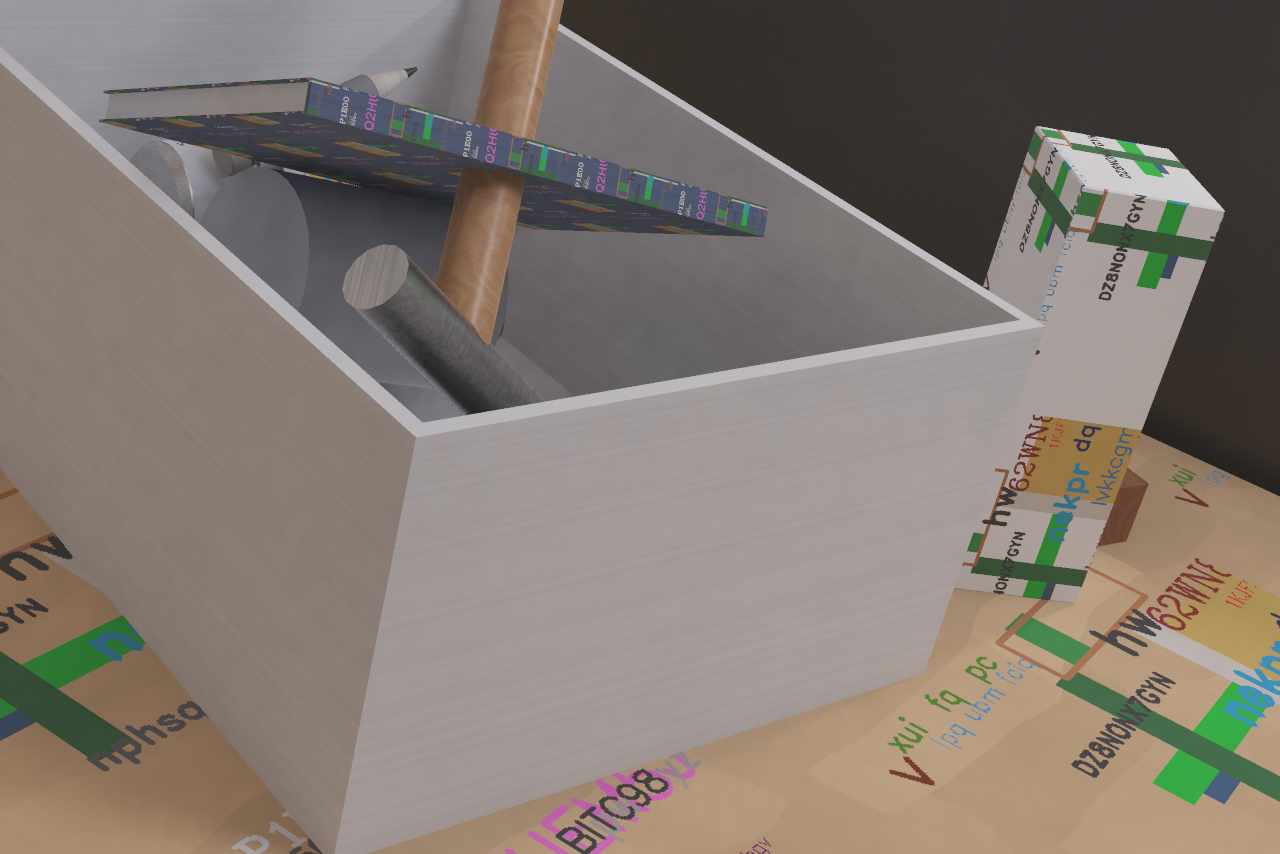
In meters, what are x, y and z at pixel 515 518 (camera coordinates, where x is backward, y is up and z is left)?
(-0.679, -0.030, 0.041)

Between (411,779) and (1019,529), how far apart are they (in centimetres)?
35.8

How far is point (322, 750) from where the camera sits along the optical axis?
2.307 feet

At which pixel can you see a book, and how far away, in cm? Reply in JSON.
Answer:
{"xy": [422, 155], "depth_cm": 78.2}

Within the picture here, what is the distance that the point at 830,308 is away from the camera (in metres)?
0.90

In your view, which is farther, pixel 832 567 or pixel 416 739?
pixel 832 567

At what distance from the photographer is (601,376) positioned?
1.03 meters

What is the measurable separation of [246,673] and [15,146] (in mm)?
241

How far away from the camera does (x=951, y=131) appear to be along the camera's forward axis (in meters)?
1.20

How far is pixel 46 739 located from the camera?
733 mm

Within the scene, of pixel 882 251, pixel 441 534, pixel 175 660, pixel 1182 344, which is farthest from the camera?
pixel 1182 344

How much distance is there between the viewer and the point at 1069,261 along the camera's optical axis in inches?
35.05

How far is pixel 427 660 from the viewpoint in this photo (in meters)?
0.69

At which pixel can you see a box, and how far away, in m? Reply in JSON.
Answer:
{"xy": [1100, 352], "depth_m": 0.914}

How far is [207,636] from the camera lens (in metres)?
0.76

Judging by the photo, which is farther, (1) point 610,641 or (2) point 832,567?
(2) point 832,567

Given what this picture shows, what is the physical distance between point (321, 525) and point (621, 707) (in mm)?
150

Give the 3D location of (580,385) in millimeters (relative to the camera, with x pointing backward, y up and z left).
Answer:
(-1043, 21, 30)

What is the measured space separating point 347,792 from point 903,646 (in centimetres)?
27.9
